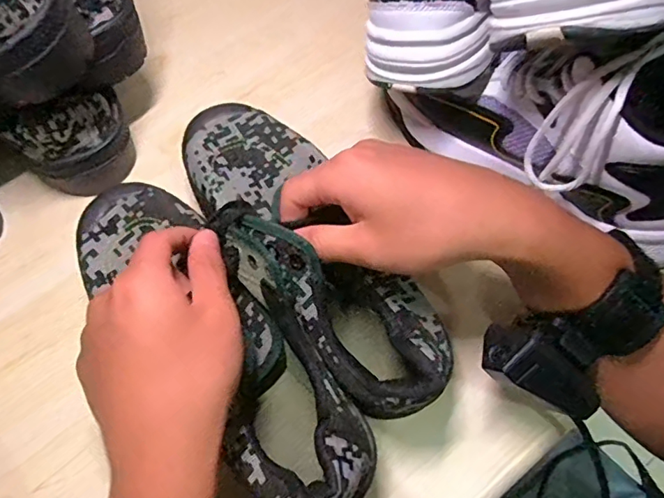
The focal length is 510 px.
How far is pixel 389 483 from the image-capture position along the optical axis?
1.028 feet

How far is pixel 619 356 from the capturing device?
28.4cm

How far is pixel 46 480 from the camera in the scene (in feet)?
1.030

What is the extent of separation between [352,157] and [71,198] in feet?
0.809

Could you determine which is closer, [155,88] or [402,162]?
[402,162]

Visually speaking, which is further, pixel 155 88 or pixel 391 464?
pixel 155 88

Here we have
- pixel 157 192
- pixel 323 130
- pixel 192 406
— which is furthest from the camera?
pixel 323 130

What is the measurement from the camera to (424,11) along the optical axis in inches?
12.11

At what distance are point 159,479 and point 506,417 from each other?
0.219 metres

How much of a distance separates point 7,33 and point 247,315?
200mm

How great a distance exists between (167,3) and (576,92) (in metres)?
0.367

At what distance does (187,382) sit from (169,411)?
0.015m

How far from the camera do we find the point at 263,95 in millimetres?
426

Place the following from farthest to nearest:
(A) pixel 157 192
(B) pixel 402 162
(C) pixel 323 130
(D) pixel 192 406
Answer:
1. (C) pixel 323 130
2. (A) pixel 157 192
3. (B) pixel 402 162
4. (D) pixel 192 406

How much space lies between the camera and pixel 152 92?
43.0 cm

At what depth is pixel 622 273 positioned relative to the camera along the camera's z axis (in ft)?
0.874

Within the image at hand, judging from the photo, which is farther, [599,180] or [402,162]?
[599,180]

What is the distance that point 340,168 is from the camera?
266 mm

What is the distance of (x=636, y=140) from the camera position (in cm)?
27.9

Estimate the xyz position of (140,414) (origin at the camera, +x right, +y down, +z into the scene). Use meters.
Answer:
(-0.086, 0.074, 0.225)

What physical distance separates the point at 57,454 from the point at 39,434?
0.019m

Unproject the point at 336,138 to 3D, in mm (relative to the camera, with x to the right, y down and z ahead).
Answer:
(3, -89, 412)

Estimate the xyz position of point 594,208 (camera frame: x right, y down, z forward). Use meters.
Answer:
(0.165, -0.026, 0.329)
